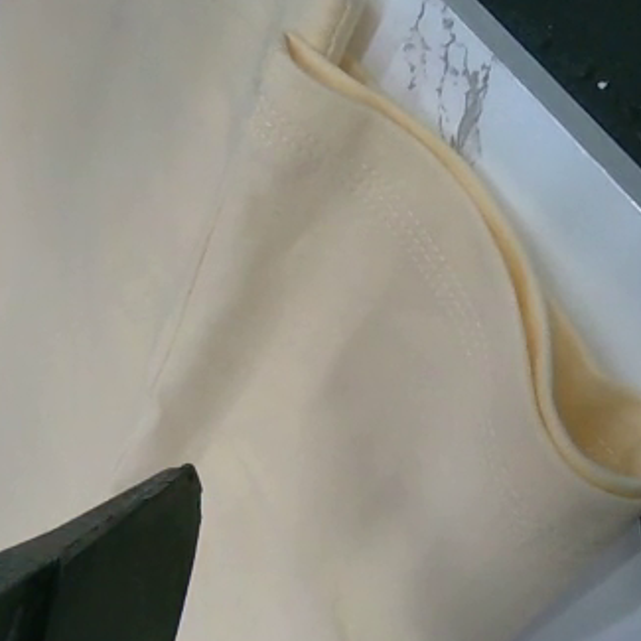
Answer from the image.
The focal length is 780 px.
The fabric at (229,269) sideways from the fingers: how far? Tell me briefly.
Answer:
4.7 cm left, roughly.
I'd like the distance from the camera to the fabric at (229,269). Answer in a sentence.
Answer:
That's 19.1 cm.
